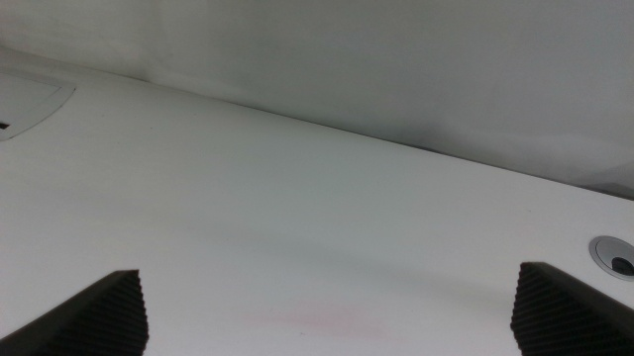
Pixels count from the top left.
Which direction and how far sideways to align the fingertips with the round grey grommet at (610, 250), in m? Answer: 0.287 to the right
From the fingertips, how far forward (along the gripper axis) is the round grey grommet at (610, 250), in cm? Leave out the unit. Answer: 29.9
